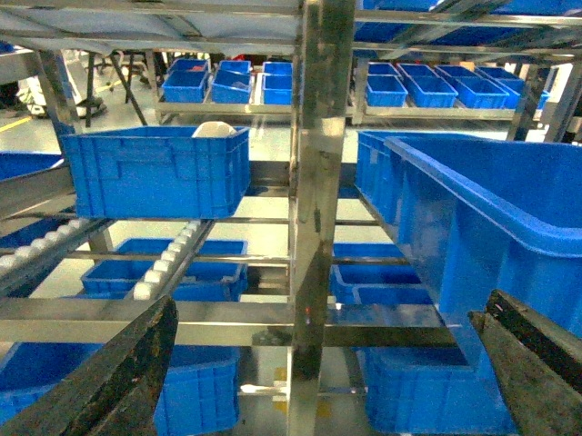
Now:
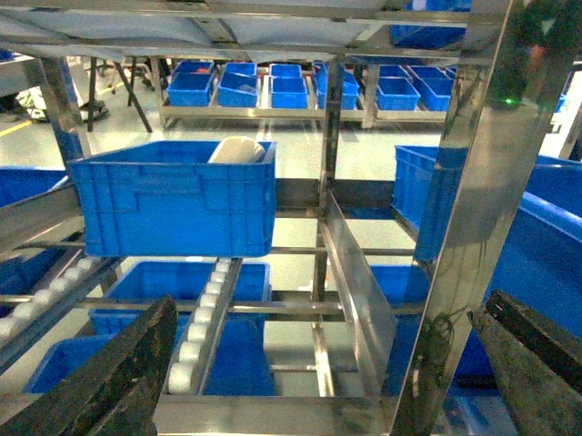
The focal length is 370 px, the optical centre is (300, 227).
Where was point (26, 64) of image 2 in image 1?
[26, 57]
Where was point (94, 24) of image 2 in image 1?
[80, 20]
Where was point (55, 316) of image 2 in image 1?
[48, 260]
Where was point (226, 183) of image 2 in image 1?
[194, 154]
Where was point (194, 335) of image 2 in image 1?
[158, 267]
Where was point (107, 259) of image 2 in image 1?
[95, 221]
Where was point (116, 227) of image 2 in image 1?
[102, 192]
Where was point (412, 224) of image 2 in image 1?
[367, 199]
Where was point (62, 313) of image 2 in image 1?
[54, 260]
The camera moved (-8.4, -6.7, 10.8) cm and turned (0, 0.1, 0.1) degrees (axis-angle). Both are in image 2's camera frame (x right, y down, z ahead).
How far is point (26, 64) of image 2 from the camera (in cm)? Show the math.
Match in image 1: (26, 57)
Lens distortion: small
Without the rotation = (26, 57) rotated by (0, -0.1, -0.1) degrees = (25, 57)
Parallax in y = 57 - 64 = -7 px, too small to triangulate
Depth by eye ≈ 78.4 cm
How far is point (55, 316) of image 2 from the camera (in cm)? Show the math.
Match in image 1: (48, 260)
Lens distortion: small
Without the rotation = (48, 260) rotated by (0, -0.1, -0.1) degrees = (47, 260)
Parallax in y = 260 - 316 = -56 px
Pixels from centre = 260 - 227 = 33 px
Depth = (focal length × move down - pixels from centre × move ahead) / parallax = (370 × (-6.7) - 33 × 10.8) / (-56) = (-2479 - 356.4) / (-56) = -2835.4 / (-56) = 50.6 cm
